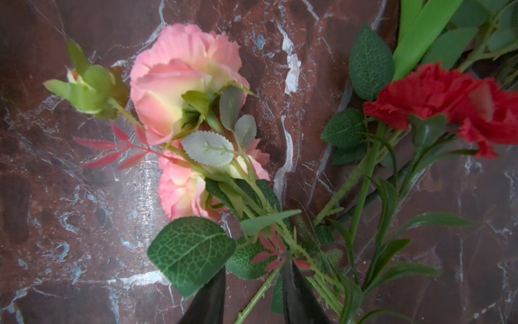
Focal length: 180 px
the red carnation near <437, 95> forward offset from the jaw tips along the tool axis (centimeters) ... 4.3
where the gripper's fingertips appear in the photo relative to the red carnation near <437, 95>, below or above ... below
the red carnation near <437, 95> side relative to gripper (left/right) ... right
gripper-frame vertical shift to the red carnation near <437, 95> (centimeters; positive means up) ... +7.4
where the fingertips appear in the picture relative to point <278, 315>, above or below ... above
